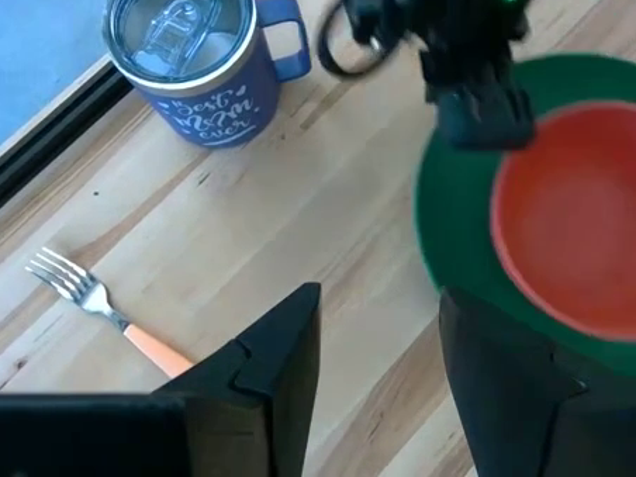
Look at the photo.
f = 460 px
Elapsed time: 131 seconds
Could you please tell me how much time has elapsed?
131 seconds.
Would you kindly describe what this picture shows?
A wooden tabletop holds a blue lidded mug, a fork with an orange handle, and a red bowl on a green plate, with black gripper fingers at the bottom and another dark device near the top.
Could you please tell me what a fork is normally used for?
Picking up and eating food.
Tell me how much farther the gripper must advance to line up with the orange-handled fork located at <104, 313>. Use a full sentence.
Measured along the approach axis, the fingertips are short of the orange-handled fork located at <104, 313> by 216 millimetres.
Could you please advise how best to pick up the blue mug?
By its handle, keeping it upright.
